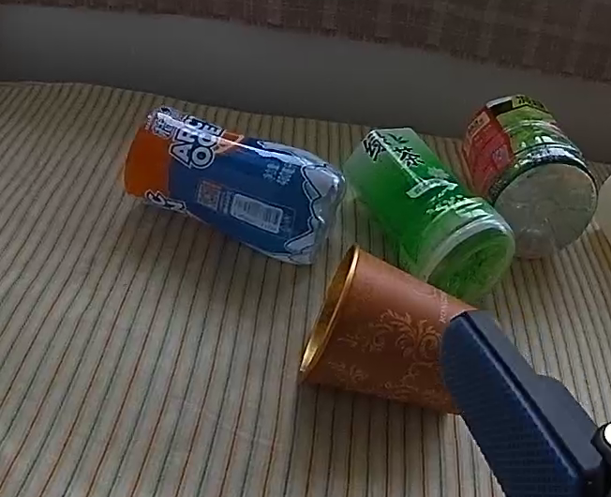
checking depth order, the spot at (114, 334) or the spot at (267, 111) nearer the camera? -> In the comparison between the spot at (114, 334) and the spot at (267, 111), the closer to the camera is the spot at (114, 334).
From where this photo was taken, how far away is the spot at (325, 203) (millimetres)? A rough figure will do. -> From where the picture was taken, the spot at (325, 203) is about 326 mm away.
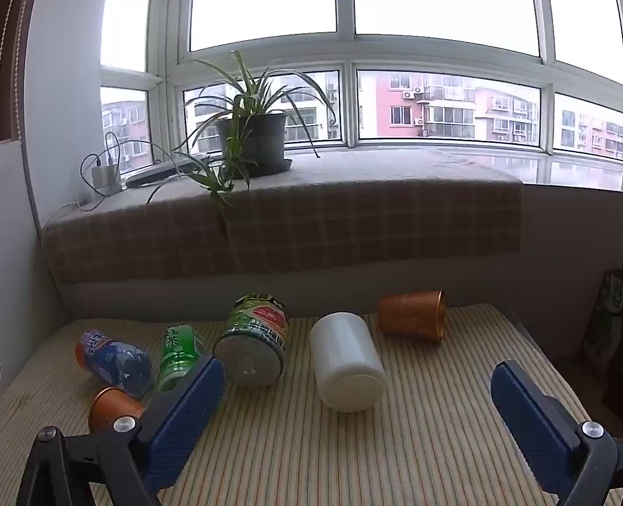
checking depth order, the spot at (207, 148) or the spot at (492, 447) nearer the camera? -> In the comparison between the spot at (207, 148) and the spot at (492, 447), the closer to the camera is the spot at (492, 447).
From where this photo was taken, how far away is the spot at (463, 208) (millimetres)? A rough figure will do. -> From where the picture was taken, the spot at (463, 208) is about 468 mm away.
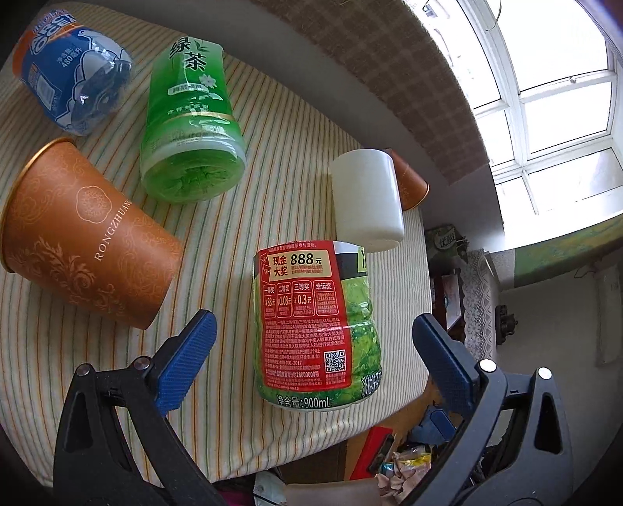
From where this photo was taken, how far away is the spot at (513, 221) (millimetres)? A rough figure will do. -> From where the picture was taken, the spot at (513, 221) is about 1495 mm away.
